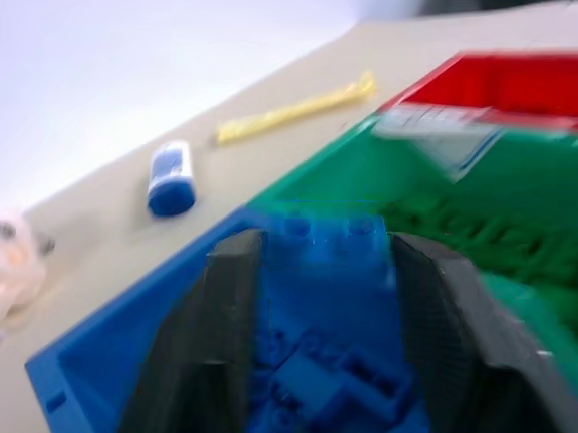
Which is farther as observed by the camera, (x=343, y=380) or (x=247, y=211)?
(x=247, y=211)

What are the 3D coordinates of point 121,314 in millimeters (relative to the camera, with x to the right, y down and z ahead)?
(-81, 47, 191)

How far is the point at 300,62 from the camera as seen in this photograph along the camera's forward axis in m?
0.805

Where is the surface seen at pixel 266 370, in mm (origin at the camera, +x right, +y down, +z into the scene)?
(-13, 86, 220)

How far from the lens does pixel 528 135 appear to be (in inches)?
8.83

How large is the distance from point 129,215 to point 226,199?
0.120m

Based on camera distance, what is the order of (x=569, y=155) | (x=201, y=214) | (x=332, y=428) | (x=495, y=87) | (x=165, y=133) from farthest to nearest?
(x=165, y=133)
(x=201, y=214)
(x=495, y=87)
(x=569, y=155)
(x=332, y=428)

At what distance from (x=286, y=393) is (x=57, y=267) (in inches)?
12.11

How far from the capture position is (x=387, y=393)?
0.582ft

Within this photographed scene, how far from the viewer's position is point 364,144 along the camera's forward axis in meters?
0.275

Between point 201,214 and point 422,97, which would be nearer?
point 422,97

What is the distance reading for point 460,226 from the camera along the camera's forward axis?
0.263m

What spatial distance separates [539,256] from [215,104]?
1.879ft

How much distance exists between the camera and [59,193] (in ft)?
1.857

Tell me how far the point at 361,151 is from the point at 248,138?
28.5 centimetres

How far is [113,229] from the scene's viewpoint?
435mm

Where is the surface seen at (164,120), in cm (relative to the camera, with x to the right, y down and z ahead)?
(-19.7, -15.1, 62.7)

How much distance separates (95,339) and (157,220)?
0.251 meters

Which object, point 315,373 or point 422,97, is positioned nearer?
point 315,373

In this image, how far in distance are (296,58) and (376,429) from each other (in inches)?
28.57

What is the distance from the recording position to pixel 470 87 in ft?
1.083

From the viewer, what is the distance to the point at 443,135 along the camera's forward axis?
260mm

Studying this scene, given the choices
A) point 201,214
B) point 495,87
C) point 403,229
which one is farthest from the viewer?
point 201,214
